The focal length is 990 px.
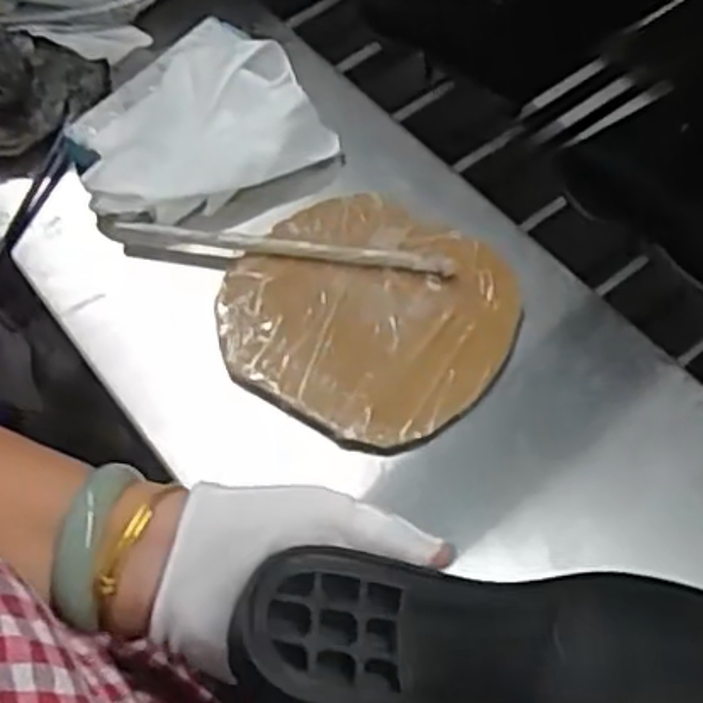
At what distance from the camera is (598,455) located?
497 millimetres

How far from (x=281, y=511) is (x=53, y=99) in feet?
1.22

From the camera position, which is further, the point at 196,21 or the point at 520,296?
the point at 196,21

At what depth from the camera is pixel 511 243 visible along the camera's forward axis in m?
0.56

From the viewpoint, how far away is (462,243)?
0.56m

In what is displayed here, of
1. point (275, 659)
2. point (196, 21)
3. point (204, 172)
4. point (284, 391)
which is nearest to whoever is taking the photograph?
point (275, 659)

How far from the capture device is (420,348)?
520 millimetres

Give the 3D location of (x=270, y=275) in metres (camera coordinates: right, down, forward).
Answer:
(-0.045, -0.043, 0.558)

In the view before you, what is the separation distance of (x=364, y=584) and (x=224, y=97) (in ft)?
1.09

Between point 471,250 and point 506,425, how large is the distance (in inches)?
4.14

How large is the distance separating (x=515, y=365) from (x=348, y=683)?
8.22 inches

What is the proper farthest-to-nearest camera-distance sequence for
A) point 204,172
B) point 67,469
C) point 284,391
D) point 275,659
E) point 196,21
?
point 196,21 > point 204,172 > point 284,391 > point 67,469 > point 275,659

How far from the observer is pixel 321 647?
36.7cm

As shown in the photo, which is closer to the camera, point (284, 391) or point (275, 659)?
point (275, 659)

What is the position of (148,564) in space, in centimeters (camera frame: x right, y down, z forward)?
(-8.1, 8.5, 39.5)

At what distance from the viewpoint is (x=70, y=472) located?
0.43m

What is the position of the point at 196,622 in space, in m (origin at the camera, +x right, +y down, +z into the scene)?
(-0.061, 0.106, 0.387)

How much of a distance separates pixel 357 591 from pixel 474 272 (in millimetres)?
217

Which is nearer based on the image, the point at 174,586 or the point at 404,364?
the point at 174,586

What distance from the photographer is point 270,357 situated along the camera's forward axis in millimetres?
524

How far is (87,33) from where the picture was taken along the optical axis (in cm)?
66.8

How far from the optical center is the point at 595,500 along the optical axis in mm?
491
